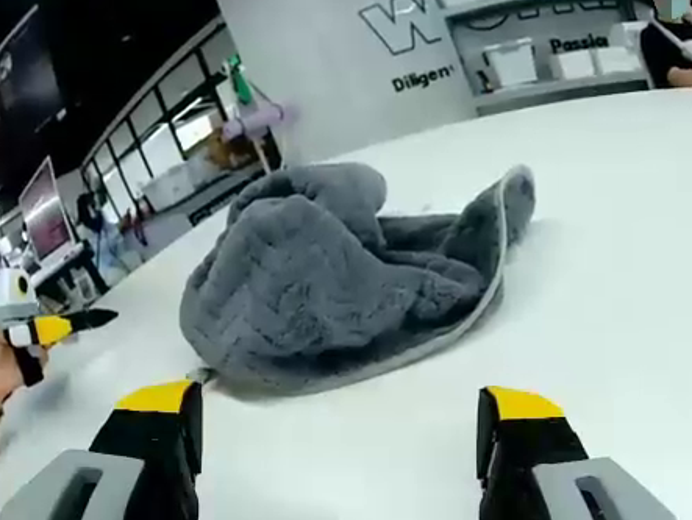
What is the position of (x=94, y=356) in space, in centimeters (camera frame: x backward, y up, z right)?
(-34.2, -13.8, -33.8)

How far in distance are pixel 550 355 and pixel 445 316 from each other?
66 millimetres

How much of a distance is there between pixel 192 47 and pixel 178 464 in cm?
465.7

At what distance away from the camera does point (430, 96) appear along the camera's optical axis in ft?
7.497

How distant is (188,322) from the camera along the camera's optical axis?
0.735ft

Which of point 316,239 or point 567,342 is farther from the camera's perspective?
point 316,239

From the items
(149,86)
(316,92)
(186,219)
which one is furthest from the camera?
(149,86)

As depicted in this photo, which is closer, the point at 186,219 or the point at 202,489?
the point at 202,489

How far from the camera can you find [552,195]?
28.2cm

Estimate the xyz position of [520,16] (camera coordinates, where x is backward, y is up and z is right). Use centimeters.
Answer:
(-165.9, 172.1, 129.2)

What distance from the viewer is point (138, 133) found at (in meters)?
4.454

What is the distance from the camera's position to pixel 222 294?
0.677ft

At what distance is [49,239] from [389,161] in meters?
0.931

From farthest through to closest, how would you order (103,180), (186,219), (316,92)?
1. (103,180)
2. (316,92)
3. (186,219)

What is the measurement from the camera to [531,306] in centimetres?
17.8

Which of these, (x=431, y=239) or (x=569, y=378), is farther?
(x=431, y=239)

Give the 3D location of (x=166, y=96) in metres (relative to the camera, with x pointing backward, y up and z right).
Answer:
(-3.872, 2.355, -2.599)

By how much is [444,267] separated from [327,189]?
0.098 meters

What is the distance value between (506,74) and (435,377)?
2.097 m

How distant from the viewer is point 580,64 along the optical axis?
133.3 centimetres

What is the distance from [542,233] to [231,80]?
264.0 cm

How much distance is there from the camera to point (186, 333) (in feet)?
0.729

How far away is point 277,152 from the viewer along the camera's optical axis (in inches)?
112.28
